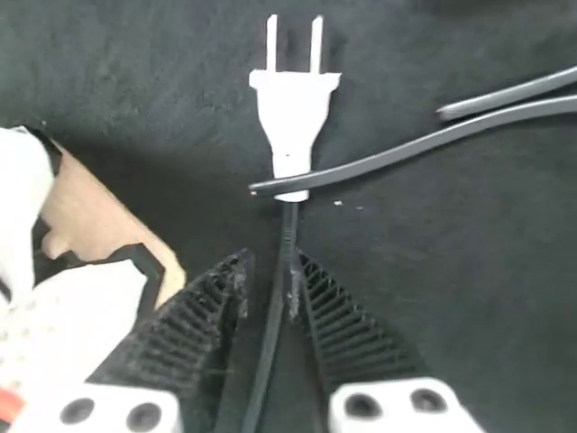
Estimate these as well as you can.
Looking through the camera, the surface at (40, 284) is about 14.0 centimeters away.
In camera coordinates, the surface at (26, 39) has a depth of 13.4 centimeters.
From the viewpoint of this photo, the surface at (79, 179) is 14.5 centimeters away.
